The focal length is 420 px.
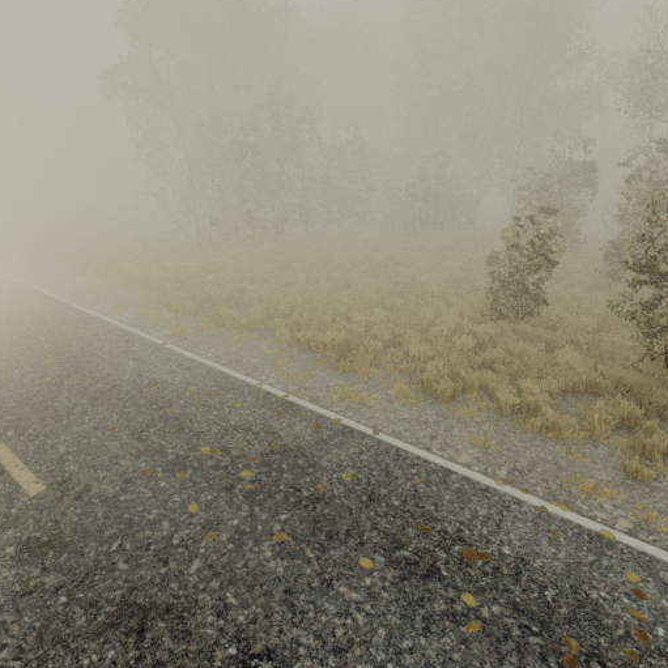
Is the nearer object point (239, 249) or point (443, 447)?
point (443, 447)

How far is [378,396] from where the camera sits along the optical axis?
778 centimetres

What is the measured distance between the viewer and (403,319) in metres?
10.5

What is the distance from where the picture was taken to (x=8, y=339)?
31.9 ft

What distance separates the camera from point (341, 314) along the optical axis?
11.8m

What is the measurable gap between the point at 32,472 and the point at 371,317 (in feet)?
25.3

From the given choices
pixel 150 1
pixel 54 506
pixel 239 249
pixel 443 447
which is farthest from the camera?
pixel 150 1

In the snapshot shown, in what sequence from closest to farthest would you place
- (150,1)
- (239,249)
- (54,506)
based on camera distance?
(54,506) < (239,249) < (150,1)

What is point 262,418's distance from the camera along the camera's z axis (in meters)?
6.74

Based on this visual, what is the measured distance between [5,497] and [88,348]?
4.75 metres

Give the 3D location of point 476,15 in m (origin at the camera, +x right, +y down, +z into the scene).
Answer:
(7.88, -17.55, 22.86)

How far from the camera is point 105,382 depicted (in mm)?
7837

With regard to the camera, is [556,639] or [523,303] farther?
[523,303]

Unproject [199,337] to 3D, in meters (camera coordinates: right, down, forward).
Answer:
(-3.31, 0.10, 10.47)

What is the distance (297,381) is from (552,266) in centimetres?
616

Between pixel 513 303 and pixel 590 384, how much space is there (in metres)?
2.78

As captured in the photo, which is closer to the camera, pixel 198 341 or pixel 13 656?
pixel 13 656

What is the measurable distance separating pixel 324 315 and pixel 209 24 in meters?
16.9

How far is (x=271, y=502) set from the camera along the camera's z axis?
4999mm

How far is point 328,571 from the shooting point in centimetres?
412

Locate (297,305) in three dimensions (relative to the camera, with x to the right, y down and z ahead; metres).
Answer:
(-0.99, -0.79, 11.64)

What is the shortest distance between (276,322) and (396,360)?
3.29 m
